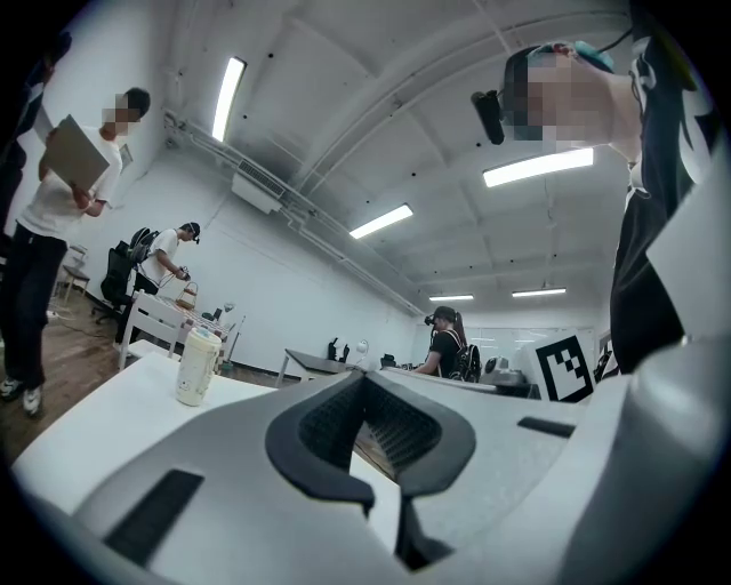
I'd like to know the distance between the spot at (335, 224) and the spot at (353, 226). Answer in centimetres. Roughly 58.3 centimetres.
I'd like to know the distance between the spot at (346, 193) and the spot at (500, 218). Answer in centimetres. Roughly 297.8 centimetres.
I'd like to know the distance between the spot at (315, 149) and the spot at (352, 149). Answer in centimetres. Roughly 63.8 centimetres.
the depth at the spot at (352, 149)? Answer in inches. Close to 78.7 inches.
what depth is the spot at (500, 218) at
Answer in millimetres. Approximately 2574 millimetres.
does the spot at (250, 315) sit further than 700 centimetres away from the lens Nope
